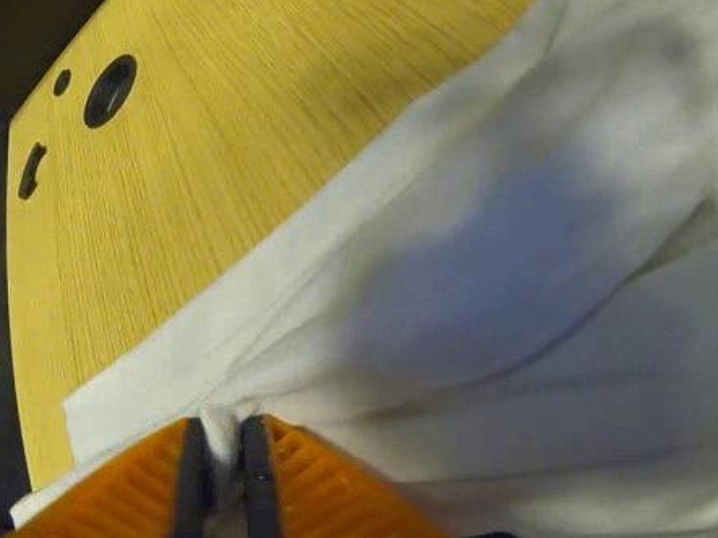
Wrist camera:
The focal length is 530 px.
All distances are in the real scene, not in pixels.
1. What's the length of the vector from the spot at pixel column 75, row 354 to the spot at pixel column 472, row 44? Reply in plain English.
The 3D distance between the spot at pixel column 75, row 354 and the spot at pixel column 472, row 44 comes to 9 in.
2. What's the depth to the spot at pixel column 75, row 354? Reply in plain English.
The camera sees the spot at pixel column 75, row 354 at a depth of 9 in.
3. Out of the spot at pixel column 321, row 128 and the spot at pixel column 472, row 44, which one is the farther away? Reply in plain English.
Of the spot at pixel column 321, row 128 and the spot at pixel column 472, row 44, the camera is farther from the spot at pixel column 321, row 128.
4. Is the spot at pixel column 177, row 475 further away from the camera than the spot at pixel column 44, row 8?
nope
5. How far away does the spot at pixel column 352, row 508 sit from the point where this was shot? Reply in plain English.
The estimated depth of the spot at pixel column 352, row 508 from the camera is 4 in.
